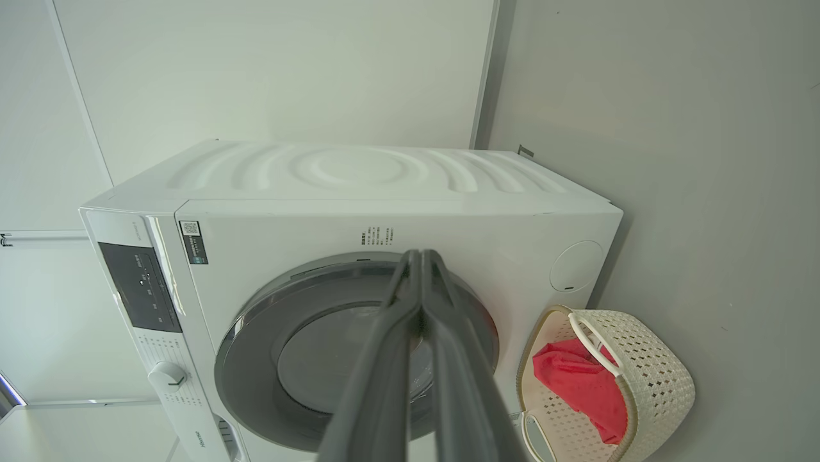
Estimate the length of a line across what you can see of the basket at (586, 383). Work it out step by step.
True size ~ 27.1 cm
Endpoints: (517, 383), (693, 383)
Apparent size = 693 - 517 = 176 px
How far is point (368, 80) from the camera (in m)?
0.857
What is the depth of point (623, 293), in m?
0.520
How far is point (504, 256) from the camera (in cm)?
47.7
